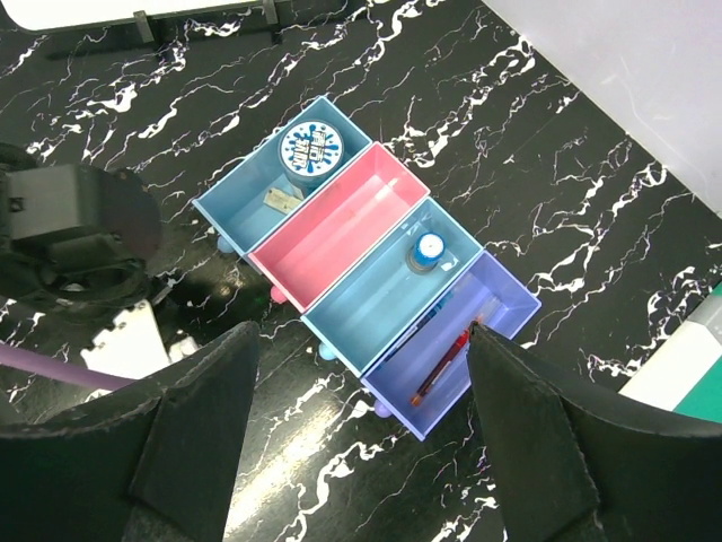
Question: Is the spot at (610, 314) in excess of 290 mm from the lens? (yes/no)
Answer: yes

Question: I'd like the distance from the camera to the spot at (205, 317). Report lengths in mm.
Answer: ~466 mm

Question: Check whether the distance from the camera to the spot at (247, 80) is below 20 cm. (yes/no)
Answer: no

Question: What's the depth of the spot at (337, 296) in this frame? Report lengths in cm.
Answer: ~46.3 cm

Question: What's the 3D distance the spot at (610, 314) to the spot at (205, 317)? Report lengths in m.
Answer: ~0.438 m

